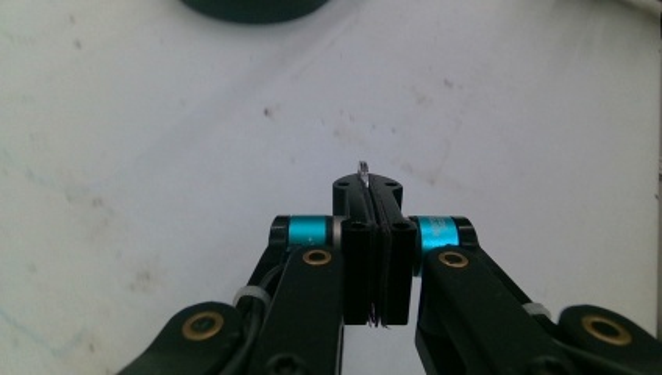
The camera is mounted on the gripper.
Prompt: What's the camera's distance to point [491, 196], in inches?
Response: Roughly 8.6 in

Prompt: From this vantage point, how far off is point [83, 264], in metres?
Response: Roughly 0.169 m

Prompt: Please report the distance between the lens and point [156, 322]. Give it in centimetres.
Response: Roughly 15.9 cm

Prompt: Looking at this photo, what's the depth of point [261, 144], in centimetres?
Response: Roughly 22.0 cm

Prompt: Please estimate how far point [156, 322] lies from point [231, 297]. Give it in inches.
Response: Roughly 1.4 in

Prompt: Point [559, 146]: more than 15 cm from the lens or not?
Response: Yes

